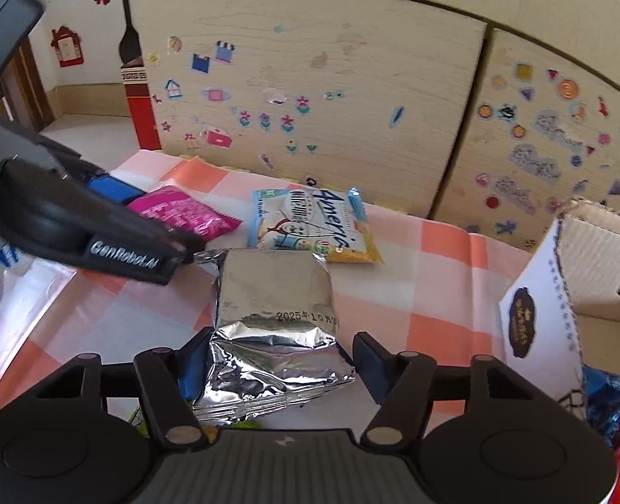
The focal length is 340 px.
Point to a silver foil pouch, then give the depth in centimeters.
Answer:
[272, 311], 12.4 centimeters

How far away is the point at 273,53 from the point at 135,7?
133 mm

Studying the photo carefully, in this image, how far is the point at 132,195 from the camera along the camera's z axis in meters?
0.20

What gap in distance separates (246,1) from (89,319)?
0.23m

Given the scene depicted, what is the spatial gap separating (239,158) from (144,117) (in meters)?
0.34

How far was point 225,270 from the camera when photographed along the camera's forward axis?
0.450ft

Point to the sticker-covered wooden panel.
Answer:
(318,95)

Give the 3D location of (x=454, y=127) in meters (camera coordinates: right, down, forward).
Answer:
(0.098, -0.083, 0.203)

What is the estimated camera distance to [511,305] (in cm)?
17.3

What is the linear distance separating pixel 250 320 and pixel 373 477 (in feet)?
0.27

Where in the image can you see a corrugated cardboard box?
[606,279]

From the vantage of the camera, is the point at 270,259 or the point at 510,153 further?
the point at 510,153

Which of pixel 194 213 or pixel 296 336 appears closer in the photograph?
pixel 296 336

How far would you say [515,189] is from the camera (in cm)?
21.7

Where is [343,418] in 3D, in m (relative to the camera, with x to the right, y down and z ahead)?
(0.016, 0.077, 0.144)

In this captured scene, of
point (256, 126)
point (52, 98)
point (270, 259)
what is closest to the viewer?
point (270, 259)

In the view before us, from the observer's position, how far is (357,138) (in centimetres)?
23.7

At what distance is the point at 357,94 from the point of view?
21.2cm

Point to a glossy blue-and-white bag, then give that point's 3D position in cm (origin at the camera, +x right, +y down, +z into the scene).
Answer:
(313,226), at (0.2, -1.6, 20.8)

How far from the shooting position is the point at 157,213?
192 millimetres

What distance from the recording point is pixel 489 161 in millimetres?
211
